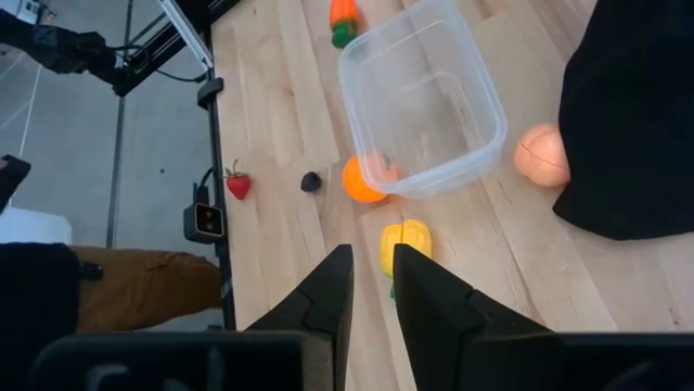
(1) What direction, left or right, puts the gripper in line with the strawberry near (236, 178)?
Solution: Should be left.
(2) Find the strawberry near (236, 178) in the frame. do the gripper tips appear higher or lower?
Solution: The gripper tips are lower in the frame.
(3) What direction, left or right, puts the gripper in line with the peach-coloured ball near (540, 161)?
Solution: Should be right.
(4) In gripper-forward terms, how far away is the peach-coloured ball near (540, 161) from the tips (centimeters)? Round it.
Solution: I'd say 18 centimeters.
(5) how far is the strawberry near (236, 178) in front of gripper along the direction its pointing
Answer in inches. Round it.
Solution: Around 14 inches to go.
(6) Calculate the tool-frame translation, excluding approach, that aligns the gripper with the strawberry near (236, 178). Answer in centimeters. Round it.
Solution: Move 16 centimeters left and 9 centimeters down.
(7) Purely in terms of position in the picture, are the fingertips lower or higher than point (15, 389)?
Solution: In the picture, the fingertips appear higher than point (15, 389).
